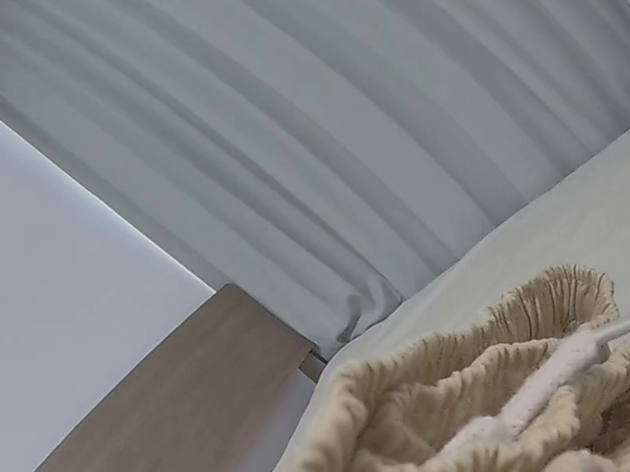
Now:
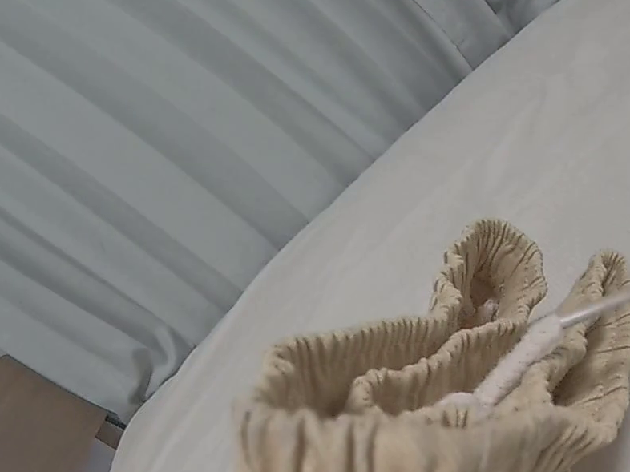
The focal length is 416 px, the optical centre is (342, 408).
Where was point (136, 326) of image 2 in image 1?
[353, 275]
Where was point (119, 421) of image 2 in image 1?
[322, 357]
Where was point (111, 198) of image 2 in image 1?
[351, 161]
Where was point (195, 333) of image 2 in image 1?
[405, 289]
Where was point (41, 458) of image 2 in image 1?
[254, 375]
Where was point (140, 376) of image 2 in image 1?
[350, 318]
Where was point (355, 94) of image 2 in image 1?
[579, 93]
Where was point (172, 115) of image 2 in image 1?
[414, 95]
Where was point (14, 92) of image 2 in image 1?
[268, 59]
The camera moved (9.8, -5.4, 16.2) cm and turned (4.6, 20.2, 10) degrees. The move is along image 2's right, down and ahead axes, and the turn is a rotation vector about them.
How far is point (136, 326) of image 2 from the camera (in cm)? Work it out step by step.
Match in image 1: (353, 275)
Lens distortion: too large to triangulate
Estimated depth ~ 109.2 cm
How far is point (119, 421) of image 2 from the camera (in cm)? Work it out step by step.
Match in image 1: (322, 357)
Lens distortion: too large to triangulate
Estimated depth ~ 123.8 cm
